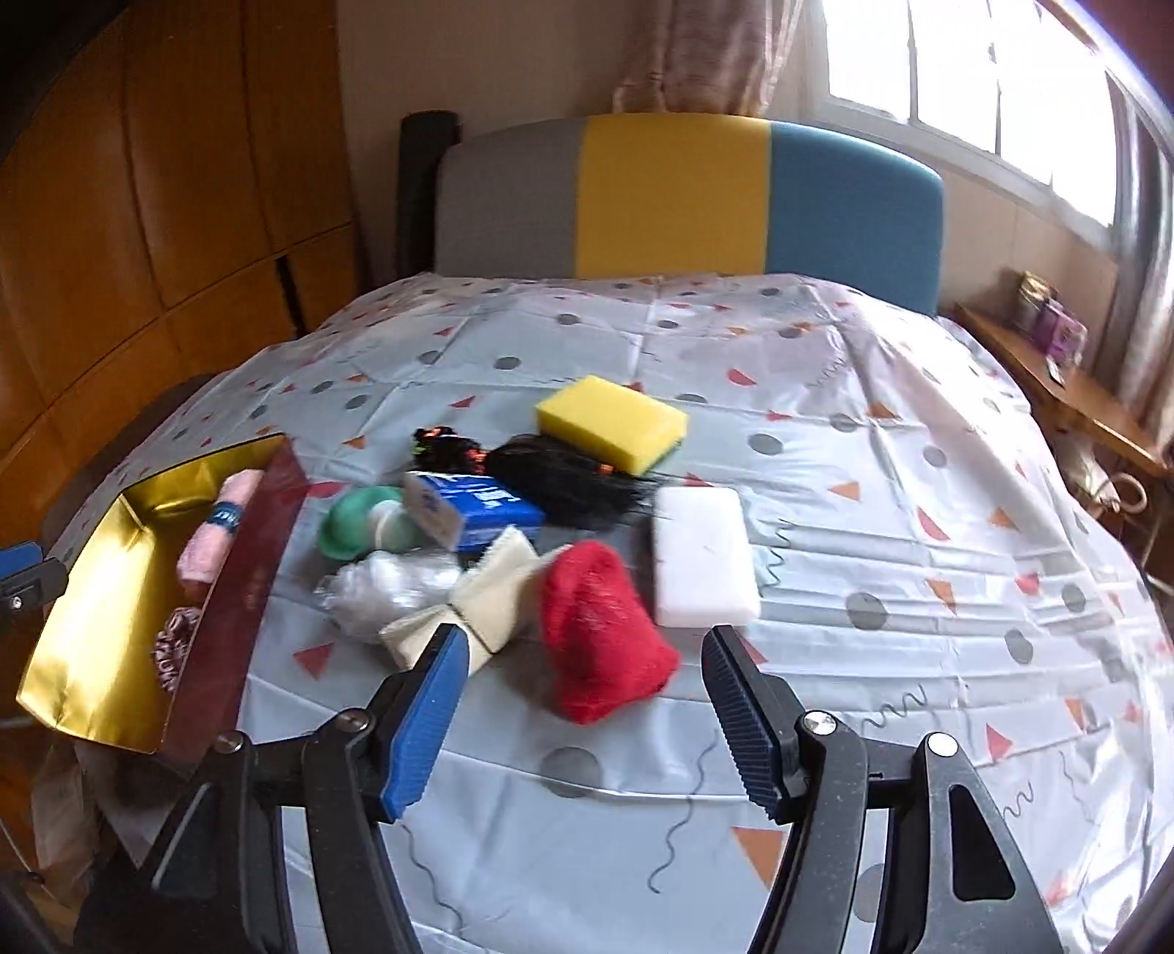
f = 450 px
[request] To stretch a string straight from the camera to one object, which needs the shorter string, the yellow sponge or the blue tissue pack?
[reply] The blue tissue pack
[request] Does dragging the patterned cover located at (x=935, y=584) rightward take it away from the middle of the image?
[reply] Yes
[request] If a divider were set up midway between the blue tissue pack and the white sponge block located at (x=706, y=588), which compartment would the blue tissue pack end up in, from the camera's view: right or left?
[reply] Left
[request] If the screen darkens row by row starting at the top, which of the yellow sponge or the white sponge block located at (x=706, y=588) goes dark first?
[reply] The yellow sponge
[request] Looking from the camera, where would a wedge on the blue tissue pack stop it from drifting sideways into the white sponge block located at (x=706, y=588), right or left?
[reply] Right
